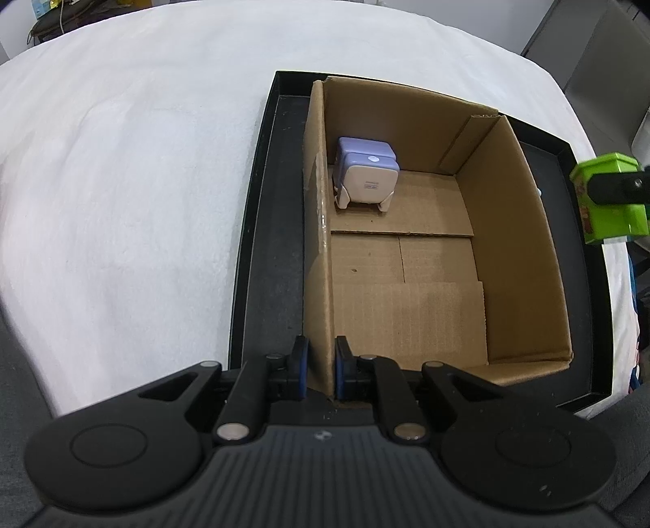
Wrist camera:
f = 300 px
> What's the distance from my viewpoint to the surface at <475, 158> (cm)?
23.9 cm.
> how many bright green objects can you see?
there's just one, over on the right side.
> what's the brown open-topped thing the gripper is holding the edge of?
it's an open cardboard box.
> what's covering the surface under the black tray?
it looks like a white cloth.
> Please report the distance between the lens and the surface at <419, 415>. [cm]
6.4 cm.
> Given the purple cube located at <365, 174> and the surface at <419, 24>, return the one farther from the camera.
The surface at <419, 24>.
